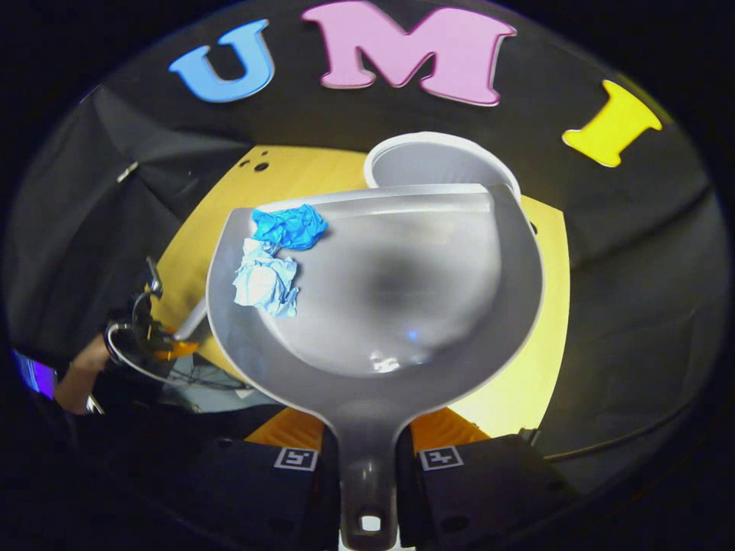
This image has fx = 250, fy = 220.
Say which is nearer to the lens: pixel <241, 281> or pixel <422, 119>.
That's pixel <241, 281>.
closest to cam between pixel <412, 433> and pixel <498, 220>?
Pixel <412, 433>, I think.
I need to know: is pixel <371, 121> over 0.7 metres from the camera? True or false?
False.
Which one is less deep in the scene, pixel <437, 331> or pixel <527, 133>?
Looks like pixel <437, 331>.
